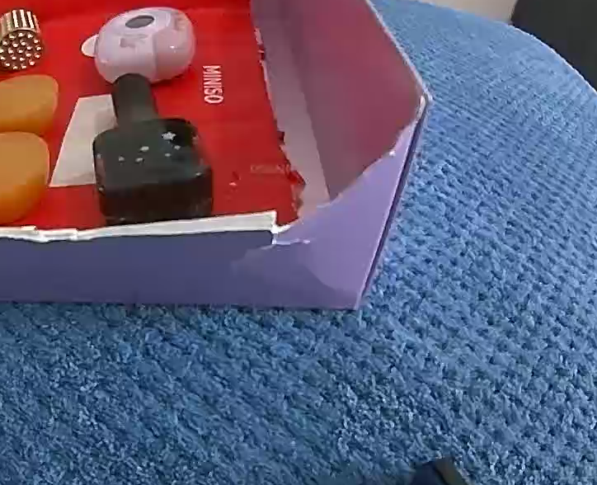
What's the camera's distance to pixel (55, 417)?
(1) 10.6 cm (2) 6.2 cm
1
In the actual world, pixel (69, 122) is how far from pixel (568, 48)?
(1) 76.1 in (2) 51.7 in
2
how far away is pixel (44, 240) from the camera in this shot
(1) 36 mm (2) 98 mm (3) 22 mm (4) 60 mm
2
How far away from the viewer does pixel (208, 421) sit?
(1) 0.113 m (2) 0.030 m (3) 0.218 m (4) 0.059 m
1
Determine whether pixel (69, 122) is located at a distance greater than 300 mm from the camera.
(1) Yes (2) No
2
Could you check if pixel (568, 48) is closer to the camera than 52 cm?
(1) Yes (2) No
2
